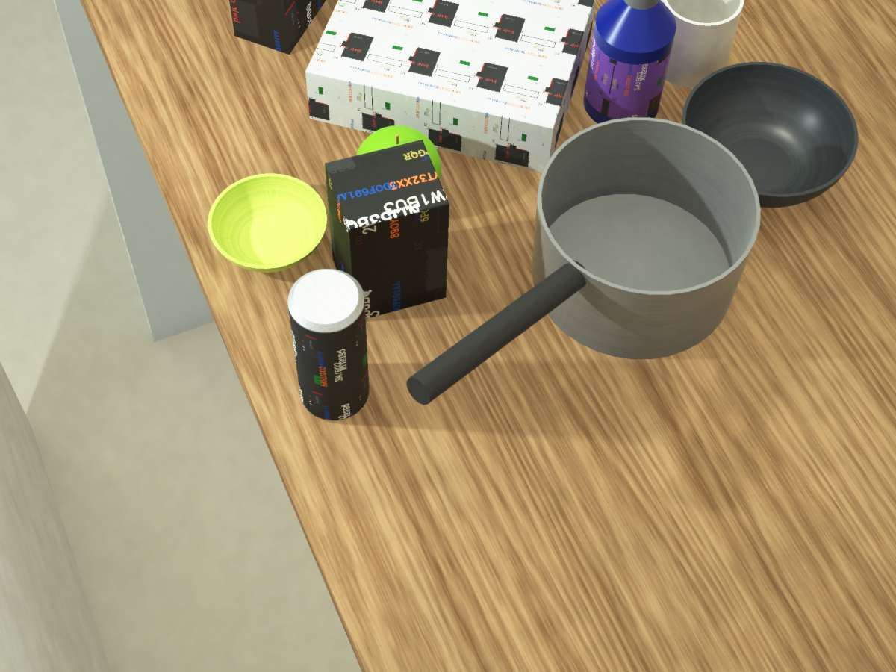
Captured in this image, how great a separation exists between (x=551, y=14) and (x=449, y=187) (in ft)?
0.588

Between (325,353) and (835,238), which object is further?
(835,238)

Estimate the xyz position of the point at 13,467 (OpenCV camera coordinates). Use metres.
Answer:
(-0.475, 0.144, 1.535)

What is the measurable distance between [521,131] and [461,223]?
0.299 ft

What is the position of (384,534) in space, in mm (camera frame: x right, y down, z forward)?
(-46, 145, 1021)

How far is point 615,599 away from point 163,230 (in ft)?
3.737

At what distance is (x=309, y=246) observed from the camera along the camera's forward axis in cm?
114.2

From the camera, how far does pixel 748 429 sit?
42.28 inches

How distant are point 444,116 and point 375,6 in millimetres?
127

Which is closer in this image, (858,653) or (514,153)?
(858,653)

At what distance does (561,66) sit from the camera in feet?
3.896

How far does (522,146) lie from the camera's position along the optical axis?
1181 mm

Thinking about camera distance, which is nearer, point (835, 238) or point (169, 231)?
point (835, 238)

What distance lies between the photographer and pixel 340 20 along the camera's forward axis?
121.1 centimetres

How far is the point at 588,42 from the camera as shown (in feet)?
4.215

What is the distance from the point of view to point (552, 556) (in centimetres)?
101.5

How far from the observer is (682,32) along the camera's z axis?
3.966 ft
